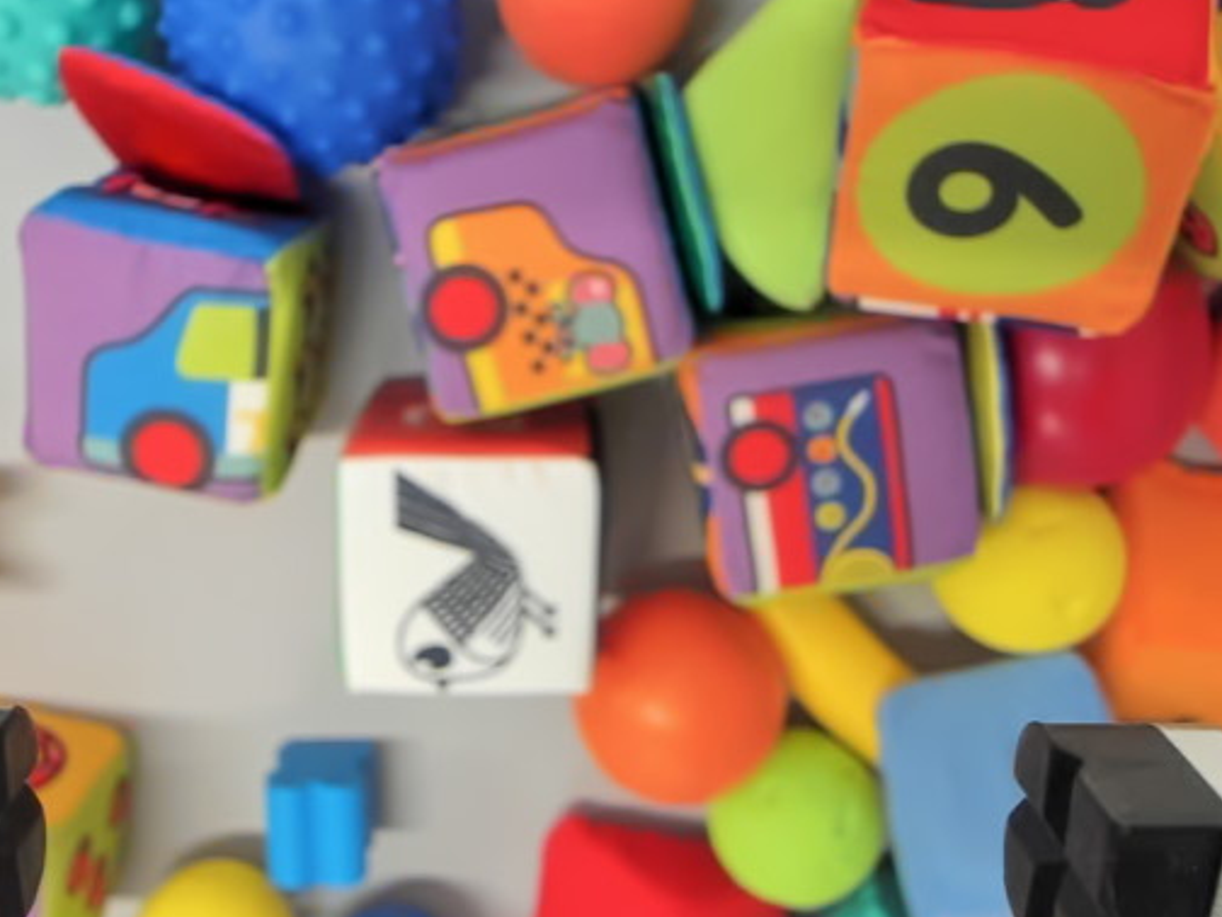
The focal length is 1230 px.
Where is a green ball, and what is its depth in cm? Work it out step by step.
Pixel: (798, 818)
Edges: (744, 886), (864, 766)
Size in pixels = √((864 − 744)² + (886 − 766)²) = 170 px
True size ≈ 5.8 cm
Depth = focal length × true size / size in pixels = 1230 × 5.8 / 170 = 42.0 cm
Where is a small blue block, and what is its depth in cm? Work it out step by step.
Pixel: (326, 809)
Edges: (322, 741), (322, 886)
Size in pixels = 886 − 741 = 145 px
True size ≈ 5.1 cm
Depth = focal length × true size / size in pixels = 1230 × 5.1 / 145 = 43.3 cm
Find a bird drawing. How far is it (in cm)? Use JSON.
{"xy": [469, 571], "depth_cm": 36.7}
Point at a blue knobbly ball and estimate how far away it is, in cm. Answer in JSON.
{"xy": [311, 3], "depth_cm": 32.5}
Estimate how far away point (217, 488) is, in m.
0.36
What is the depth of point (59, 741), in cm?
45.0
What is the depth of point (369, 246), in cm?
41.4
